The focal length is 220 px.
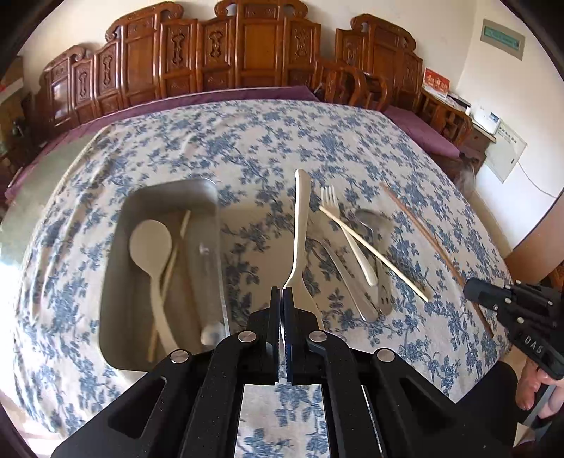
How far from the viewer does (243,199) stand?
0.990ft

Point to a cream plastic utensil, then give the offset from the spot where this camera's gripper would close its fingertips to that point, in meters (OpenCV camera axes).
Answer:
[301,233], offset (0.015, -0.040, 0.033)

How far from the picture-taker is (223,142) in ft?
1.293

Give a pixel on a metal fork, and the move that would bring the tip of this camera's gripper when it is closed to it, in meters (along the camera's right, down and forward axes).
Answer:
[353, 243], offset (0.091, -0.030, 0.135)

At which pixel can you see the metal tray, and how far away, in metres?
[116, 282], 0.174 metres

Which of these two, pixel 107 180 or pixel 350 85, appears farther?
pixel 350 85

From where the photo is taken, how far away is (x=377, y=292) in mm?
234

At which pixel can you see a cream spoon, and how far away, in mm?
(150,247), 218 mm

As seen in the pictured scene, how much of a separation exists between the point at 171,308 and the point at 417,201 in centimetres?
42.7

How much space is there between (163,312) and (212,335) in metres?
0.053

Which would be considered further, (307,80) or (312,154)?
(307,80)

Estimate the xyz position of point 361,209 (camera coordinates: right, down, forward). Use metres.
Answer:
(0.121, -0.045, 0.310)

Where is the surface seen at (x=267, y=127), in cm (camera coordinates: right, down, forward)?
(-3.4, -25.8, 44.9)

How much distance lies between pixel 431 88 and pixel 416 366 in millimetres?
1852

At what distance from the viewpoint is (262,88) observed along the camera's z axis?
3.161ft

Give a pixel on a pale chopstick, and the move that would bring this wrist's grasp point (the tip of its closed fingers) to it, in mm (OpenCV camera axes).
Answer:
[375,253], offset (118, -18, 126)

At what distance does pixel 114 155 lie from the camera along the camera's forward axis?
0.360 m

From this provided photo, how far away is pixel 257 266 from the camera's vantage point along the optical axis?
24.2 cm

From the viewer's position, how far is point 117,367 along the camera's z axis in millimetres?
126

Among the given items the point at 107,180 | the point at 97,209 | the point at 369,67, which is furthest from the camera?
the point at 369,67

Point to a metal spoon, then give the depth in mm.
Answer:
[374, 220], 301 mm

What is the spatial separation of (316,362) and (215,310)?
162 millimetres

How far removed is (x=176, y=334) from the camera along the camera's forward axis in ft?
0.609
